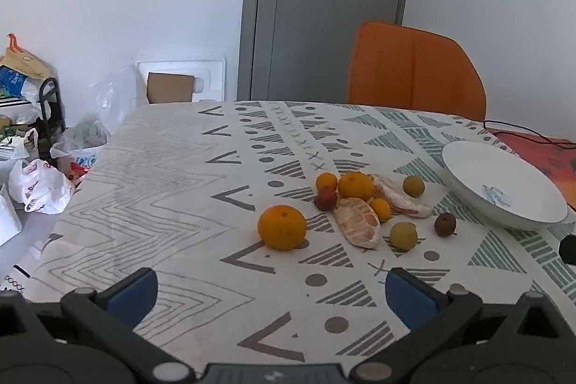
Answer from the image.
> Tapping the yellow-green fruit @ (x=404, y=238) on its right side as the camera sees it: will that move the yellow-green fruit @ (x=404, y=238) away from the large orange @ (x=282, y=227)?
no
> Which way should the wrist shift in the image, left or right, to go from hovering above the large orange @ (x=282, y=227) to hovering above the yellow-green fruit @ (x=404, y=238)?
right
